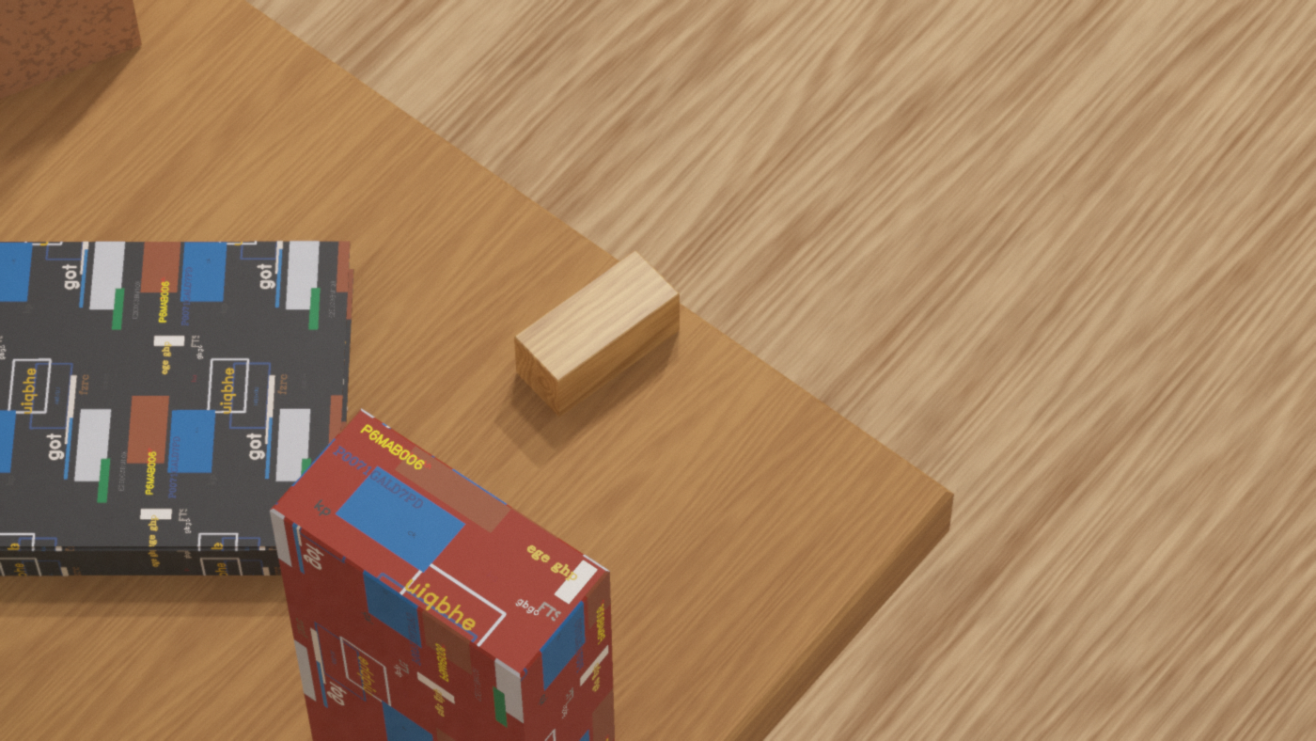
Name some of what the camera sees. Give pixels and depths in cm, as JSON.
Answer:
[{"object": "block", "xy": [597, 333], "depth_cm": 128.9}]

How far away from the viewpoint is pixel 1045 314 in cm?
225.5

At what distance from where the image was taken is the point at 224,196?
4.418 feet

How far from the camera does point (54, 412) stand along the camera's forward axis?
50.42 inches

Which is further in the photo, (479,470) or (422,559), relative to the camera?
(479,470)

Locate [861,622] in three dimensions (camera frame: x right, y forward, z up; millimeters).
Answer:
(68, 1286, -84)

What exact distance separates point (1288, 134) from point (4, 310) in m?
1.187

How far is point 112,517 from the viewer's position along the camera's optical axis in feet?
4.135

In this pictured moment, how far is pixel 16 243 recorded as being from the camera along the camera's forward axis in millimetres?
1315

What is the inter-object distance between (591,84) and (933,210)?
22.4 cm

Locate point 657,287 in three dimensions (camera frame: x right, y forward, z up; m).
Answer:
(0.000, 1.298, 0.028)

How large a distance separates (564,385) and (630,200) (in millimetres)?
1017

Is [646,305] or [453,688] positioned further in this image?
[646,305]

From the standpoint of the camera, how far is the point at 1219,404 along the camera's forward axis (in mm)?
2223

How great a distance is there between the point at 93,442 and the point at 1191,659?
3.279 ft

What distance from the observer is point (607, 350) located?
1.289 m

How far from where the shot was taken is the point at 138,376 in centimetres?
128.8

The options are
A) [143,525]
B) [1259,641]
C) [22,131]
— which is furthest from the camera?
[1259,641]
